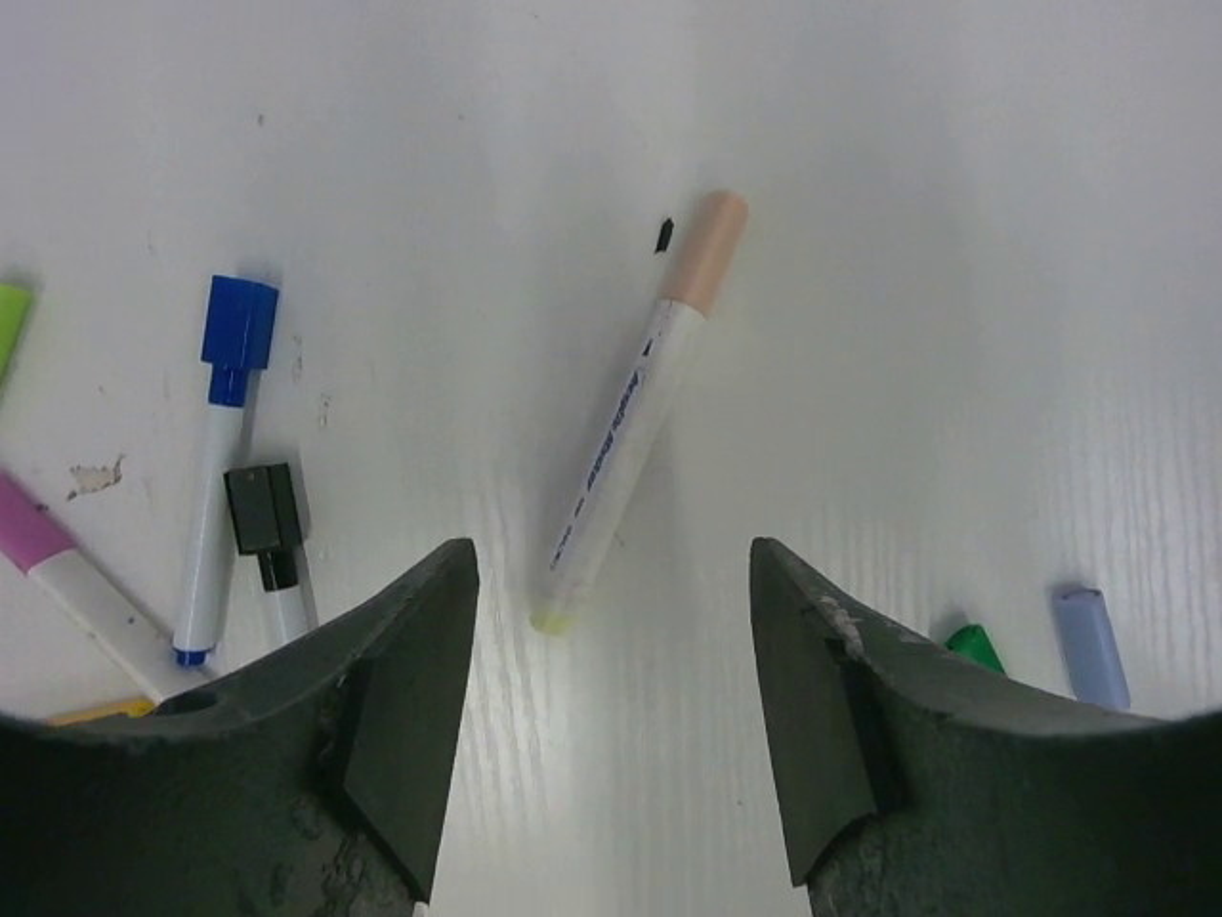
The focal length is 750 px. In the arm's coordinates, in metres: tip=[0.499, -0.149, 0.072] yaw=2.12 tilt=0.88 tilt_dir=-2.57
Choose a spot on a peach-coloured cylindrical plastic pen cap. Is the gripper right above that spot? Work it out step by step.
Peach-coloured cylindrical plastic pen cap: at (707, 253)
Spot straight below the gripper: (618, 529)
Error right in the picture ≈ 0.024 m
Error up in the picture ≈ 0.072 m
Picture right, in the arm's axes = (cos(yaw), sin(yaw)) = (cos(2.12), sin(2.12)) = (-0.522, 0.853)
Picture up, in the arm's axes = (-sin(yaw), cos(yaw)) = (-0.853, -0.522)
Move = error right · picture right + error up · picture up = 0.024 · (-0.522, 0.853) + 0.072 · (-0.853, -0.522) = (-0.074, -0.017) m
Target = tip + move = (0.499, -0.149) + (-0.074, -0.017) = (0.425, -0.166) m
Length of the move = √((-0.074)² + (-0.017)²) = 0.076 m
Lined up (within 0.02 m)? 0.076 ≥ 0.02, so no
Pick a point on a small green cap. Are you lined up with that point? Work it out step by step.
Small green cap: at (14, 300)
Spot straight below the gripper: (618, 529)
Error right in the picture ≈ -0.160 m
Error up in the picture ≈ 0.062 m
Picture right, in the arm's axes = (cos(yaw), sin(yaw)) = (cos(2.12), sin(2.12)) = (-0.522, 0.853)
Picture up, in the arm's axes = (-sin(yaw), cos(yaw)) = (-0.853, -0.522)
Move = error right · picture right + error up · picture up = -0.160 · (-0.522, 0.853) + 0.062 · (-0.853, -0.522) = (0.031, -0.169) m
Target = tip + move = (0.499, -0.149) + (0.031, -0.169) = (0.530, -0.318) m
Length of the move = √(0.031² + (-0.169)²) = 0.172 m
Lined up (within 0.02 m)? 0.172 ≥ 0.02, so no
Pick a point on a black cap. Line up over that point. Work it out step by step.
Black cap: at (260, 497)
Spot straight below the gripper: (618, 529)
Error right in the picture ≈ -0.092 m
Error up in the picture ≈ 0.009 m
Picture right, in the arm's axes = (cos(yaw), sin(yaw)) = (cos(2.12), sin(2.12)) = (-0.522, 0.853)
Picture up, in the arm's axes = (-sin(yaw), cos(yaw)) = (-0.853, -0.522)
Move = error right · picture right + error up · picture up = -0.092 · (-0.522, 0.853) + 0.009 · (-0.853, -0.522) = (0.040, -0.083) m
Target = tip + move = (0.499, -0.149) + (0.040, -0.083) = (0.539, -0.232) m
Length of the move = √(0.040² + (-0.083)²) = 0.092 m
Already lined up (within 0.02 m)? 0.092 ≥ 0.02, so no
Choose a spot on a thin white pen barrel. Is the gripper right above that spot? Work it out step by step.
Thin white pen barrel: at (210, 549)
Spot straight below the gripper: (618, 529)
Error right in the picture ≈ -0.109 m
Error up in the picture ≈ -0.005 m
Picture right, in the arm's axes = (cos(yaw), sin(yaw)) = (cos(2.12), sin(2.12)) = (-0.522, 0.853)
Picture up, in the arm's axes = (-sin(yaw), cos(yaw)) = (-0.853, -0.522)
Move = error right · picture right + error up · picture up = -0.109 · (-0.522, 0.853) + (-0.005) · (-0.853, -0.522) = (0.061, -0.090) m
Target = tip + move = (0.499, -0.149) + (0.061, -0.090) = (0.560, -0.239) m
Length of the move = √(0.061² + (-0.090)²) = 0.109 m
Lined up (within 0.02 m)? 0.109 ≥ 0.02, so no
